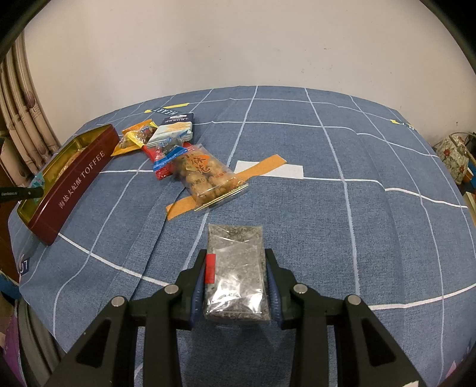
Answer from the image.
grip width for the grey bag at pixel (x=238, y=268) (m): 0.033
